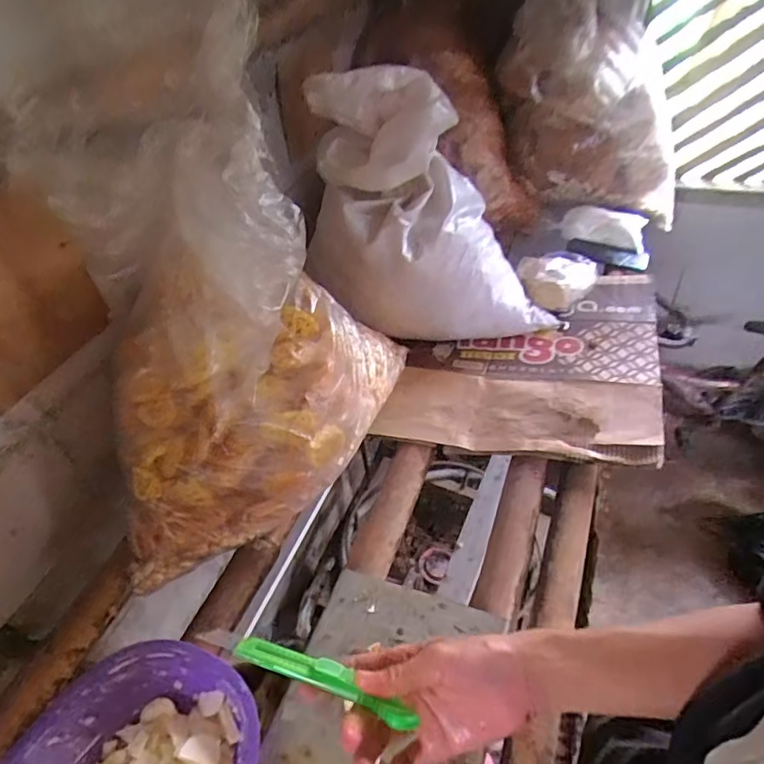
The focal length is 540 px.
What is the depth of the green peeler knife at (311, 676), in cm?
40.0
